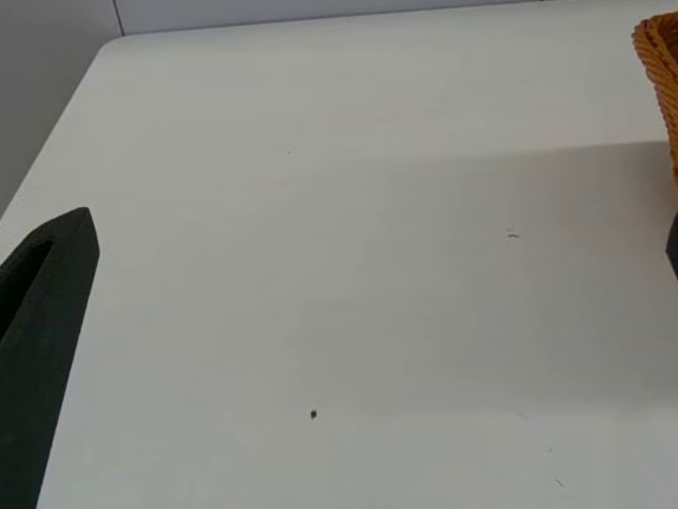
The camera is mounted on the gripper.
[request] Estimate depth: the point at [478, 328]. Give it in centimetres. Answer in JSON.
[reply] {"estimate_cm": 40.1}
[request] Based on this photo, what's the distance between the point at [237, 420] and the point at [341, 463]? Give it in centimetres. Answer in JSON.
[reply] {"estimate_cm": 5.7}
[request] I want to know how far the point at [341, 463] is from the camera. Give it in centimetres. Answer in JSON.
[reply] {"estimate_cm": 34.3}
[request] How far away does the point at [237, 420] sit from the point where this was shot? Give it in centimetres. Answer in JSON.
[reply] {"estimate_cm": 36.6}
